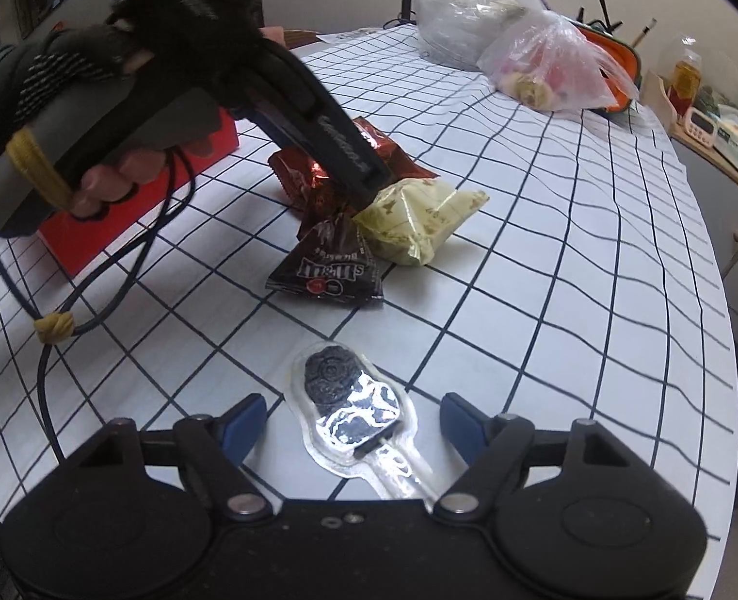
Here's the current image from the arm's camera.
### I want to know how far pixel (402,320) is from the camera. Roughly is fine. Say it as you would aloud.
nineteen centimetres

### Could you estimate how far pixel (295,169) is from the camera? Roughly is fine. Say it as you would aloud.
twenty-three centimetres

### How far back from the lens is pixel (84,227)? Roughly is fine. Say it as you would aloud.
twenty-one centimetres

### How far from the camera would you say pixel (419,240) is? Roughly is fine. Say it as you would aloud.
eighteen centimetres

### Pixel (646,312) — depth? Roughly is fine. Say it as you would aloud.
nineteen centimetres

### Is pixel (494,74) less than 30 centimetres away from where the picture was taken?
no

